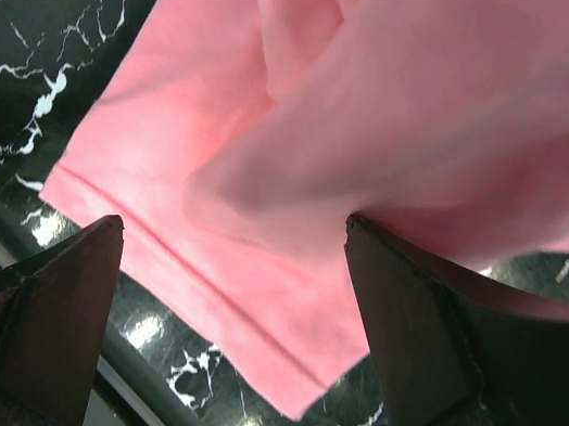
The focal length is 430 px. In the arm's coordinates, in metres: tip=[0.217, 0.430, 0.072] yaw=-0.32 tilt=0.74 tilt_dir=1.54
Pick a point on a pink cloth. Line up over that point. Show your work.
Pink cloth: at (336, 62)
Where the gripper would land: (241, 214)
Error right in the image ≈ 0.035 m
Error up in the image ≈ 0.054 m
Image right, in the arm's axes = (cos(yaw), sin(yaw)) = (cos(-0.32), sin(-0.32)) = (0.949, -0.315)
Image up, in the arm's axes = (-sin(yaw), cos(yaw)) = (0.315, 0.949)
Move = error right × image right + error up × image up = 0.035 × (0.949, -0.315) + 0.054 × (0.315, 0.949) = (0.050, 0.040) m
New position = tip + move = (0.217, 0.430) + (0.050, 0.040) = (0.267, 0.470) m
Length of the move = √(0.050² + 0.040²) = 0.064 m
Lined up to begin with (within 0.02 m)? 0.064 ≥ 0.02, so no
